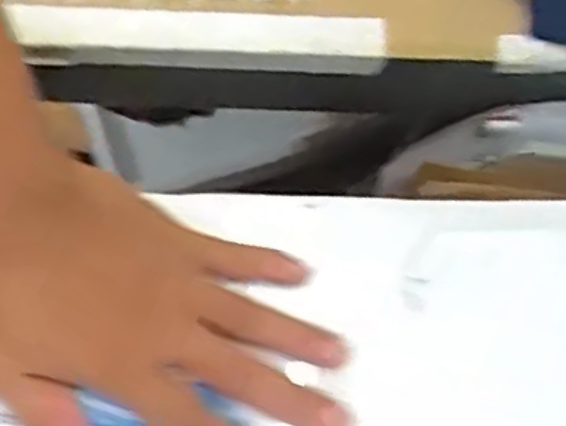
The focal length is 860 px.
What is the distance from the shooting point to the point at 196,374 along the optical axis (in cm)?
37.4

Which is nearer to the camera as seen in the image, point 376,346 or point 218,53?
point 376,346

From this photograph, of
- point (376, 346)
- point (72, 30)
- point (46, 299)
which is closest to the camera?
point (46, 299)

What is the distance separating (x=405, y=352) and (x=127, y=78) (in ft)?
0.801

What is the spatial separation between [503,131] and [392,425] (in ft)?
0.756

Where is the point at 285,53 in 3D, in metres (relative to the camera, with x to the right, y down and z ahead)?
(0.001, -0.092, 0.493)

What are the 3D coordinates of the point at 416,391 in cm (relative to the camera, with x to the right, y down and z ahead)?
(5.7, 7.7, 38.8)

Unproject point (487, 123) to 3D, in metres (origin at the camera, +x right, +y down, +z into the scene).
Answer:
(0.124, -0.055, 0.545)

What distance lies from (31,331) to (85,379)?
33 millimetres

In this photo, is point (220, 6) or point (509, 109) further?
point (509, 109)

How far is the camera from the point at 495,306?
411 mm

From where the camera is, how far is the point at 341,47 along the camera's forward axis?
493mm

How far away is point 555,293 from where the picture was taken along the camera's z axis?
41.9 centimetres

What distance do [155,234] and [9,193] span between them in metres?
0.073

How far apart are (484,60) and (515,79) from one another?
0.104ft

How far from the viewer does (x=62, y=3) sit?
0.480 metres

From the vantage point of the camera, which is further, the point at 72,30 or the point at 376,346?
the point at 72,30

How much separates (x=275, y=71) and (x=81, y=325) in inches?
8.53

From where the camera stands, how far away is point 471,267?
41.5 cm

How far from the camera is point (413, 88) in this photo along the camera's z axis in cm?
53.7

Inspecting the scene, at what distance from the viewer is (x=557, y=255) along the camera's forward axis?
0.424m

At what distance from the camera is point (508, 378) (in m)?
0.403

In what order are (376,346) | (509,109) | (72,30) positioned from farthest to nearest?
(509,109) → (72,30) → (376,346)
